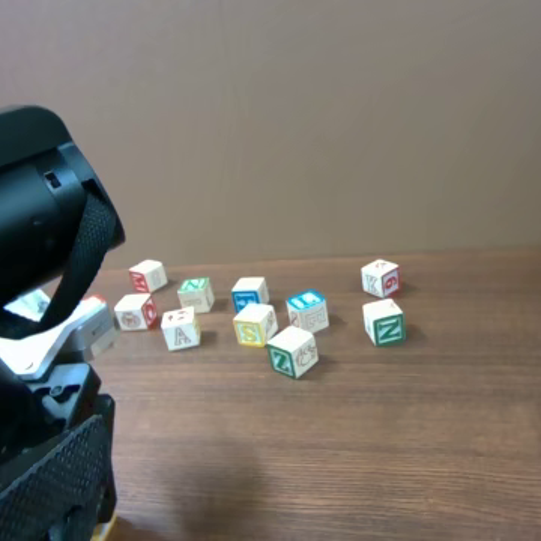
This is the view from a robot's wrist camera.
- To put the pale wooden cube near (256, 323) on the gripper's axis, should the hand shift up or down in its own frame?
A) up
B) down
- B
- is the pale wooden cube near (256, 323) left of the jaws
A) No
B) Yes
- B
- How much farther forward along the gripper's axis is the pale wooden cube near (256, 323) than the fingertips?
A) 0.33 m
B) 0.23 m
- A
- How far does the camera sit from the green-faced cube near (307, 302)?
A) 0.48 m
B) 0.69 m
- A
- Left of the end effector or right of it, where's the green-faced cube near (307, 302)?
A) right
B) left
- B
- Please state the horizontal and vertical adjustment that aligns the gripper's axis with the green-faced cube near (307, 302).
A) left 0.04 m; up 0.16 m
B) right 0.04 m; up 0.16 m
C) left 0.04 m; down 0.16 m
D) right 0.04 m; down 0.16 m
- C
